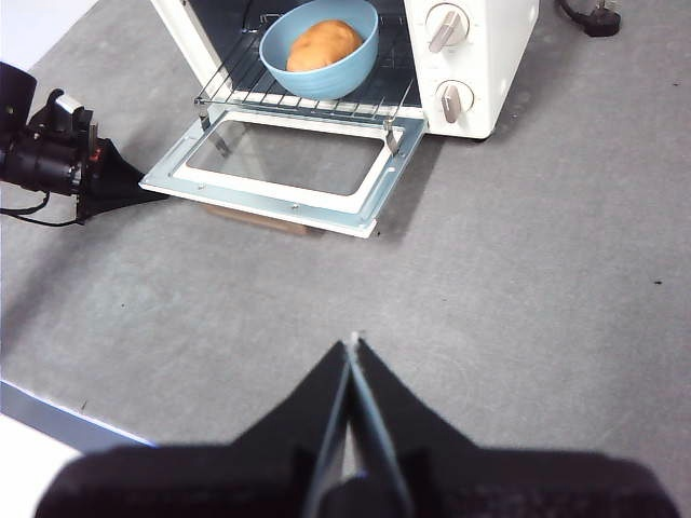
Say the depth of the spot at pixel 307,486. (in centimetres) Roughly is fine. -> Around 7cm.
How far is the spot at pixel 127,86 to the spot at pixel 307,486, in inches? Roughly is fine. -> About 33in apart.
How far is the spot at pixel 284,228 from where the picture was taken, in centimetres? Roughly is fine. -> 53cm from the camera.
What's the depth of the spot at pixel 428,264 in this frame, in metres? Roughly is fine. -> Somewhere near 0.47m.
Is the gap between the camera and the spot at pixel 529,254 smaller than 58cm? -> yes
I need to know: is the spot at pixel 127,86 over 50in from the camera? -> no
